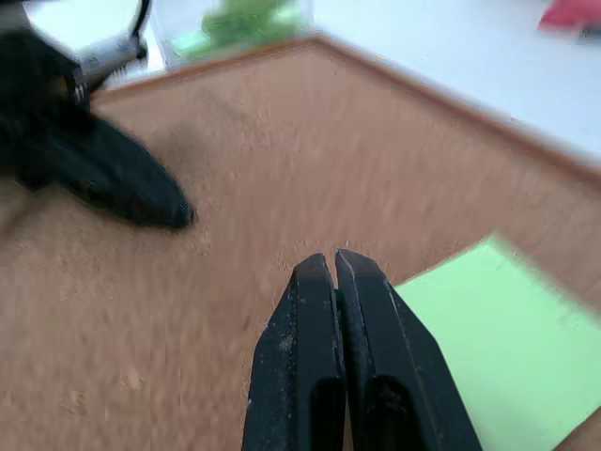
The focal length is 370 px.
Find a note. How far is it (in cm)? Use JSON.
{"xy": [498, 329], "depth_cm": 11.5}
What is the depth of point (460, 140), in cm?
19.6
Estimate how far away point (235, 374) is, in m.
0.11
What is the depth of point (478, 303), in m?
0.12
